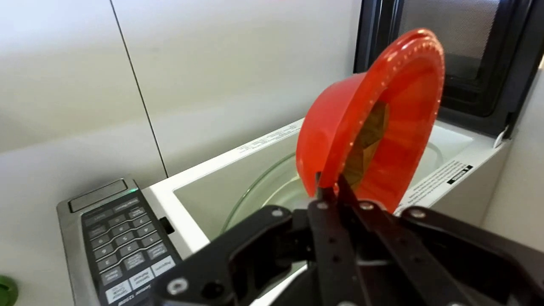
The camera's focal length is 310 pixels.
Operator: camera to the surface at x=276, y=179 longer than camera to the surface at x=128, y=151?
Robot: Yes.
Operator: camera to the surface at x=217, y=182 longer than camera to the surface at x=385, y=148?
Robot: Yes.
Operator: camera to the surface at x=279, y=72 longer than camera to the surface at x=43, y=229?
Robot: Yes.
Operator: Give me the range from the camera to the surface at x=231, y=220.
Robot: Roughly 19.7 inches.
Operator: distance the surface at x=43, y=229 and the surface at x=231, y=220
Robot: Roughly 9.8 inches.
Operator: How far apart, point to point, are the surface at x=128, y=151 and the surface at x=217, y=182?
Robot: Roughly 5.1 inches.
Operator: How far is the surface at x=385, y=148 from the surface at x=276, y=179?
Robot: Roughly 12.1 inches.
